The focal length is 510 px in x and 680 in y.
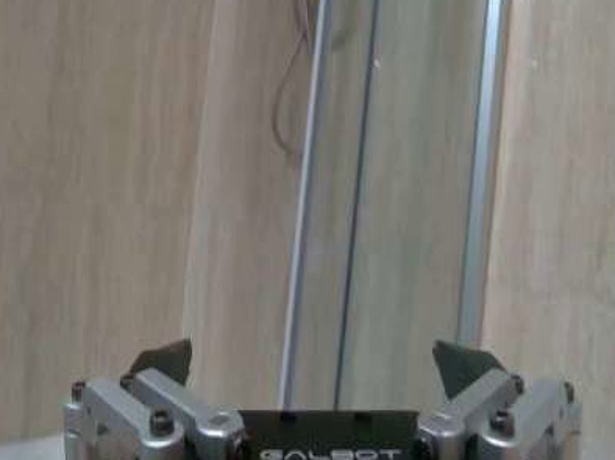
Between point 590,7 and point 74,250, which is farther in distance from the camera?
point 74,250

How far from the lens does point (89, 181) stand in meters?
1.28

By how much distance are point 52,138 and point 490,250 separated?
39.41 inches

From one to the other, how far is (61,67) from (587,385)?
120.6 centimetres

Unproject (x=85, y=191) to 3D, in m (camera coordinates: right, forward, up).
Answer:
(-0.565, 1.272, 0.075)

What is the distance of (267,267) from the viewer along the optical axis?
1300 millimetres

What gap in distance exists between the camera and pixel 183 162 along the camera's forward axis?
148.9 centimetres

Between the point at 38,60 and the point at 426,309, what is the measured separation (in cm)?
97.1

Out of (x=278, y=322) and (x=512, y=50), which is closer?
(x=512, y=50)

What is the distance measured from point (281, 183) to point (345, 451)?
3.834ft

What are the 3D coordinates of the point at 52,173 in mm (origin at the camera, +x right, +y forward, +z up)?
(-618, 1207, 102)

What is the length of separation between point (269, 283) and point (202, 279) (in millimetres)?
249

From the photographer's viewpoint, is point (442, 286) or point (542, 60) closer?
point (542, 60)

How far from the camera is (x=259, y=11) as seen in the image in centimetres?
138.9

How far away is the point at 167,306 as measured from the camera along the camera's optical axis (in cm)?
148.6

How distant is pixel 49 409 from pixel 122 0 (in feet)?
2.63

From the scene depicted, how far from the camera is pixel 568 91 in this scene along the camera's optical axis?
0.89 metres

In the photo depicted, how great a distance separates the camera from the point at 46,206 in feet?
3.95

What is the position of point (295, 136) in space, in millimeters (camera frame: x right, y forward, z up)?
(-30, 1255, 175)

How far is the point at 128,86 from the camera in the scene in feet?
4.40

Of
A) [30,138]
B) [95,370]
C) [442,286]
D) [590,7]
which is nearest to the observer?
[590,7]

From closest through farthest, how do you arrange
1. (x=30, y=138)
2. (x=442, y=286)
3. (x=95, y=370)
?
(x=442, y=286) < (x=30, y=138) < (x=95, y=370)

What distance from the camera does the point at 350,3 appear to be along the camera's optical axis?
0.67 metres
